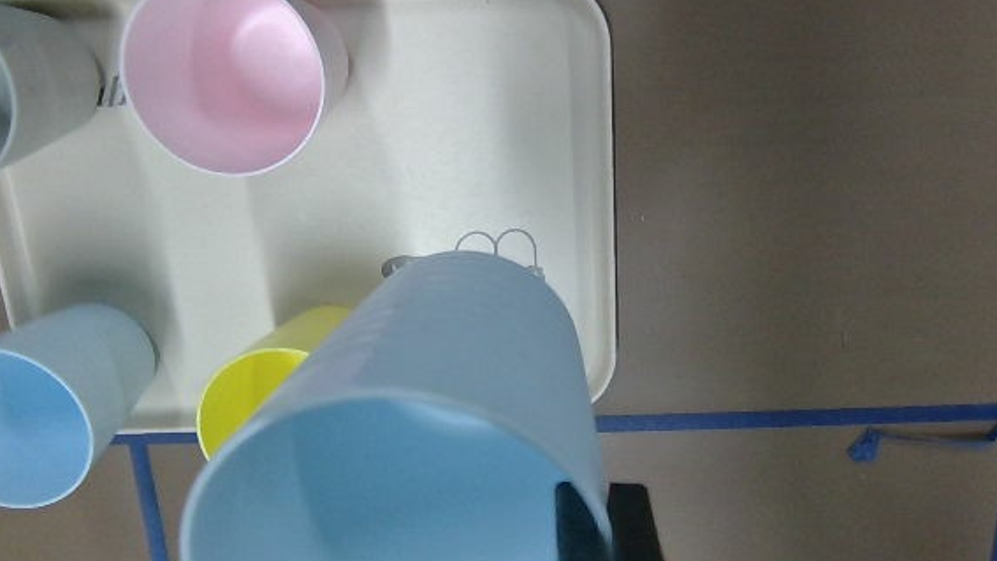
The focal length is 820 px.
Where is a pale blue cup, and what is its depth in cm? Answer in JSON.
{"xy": [65, 377], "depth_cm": 34.4}
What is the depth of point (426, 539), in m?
0.186
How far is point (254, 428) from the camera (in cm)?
13.6
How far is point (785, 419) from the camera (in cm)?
44.0
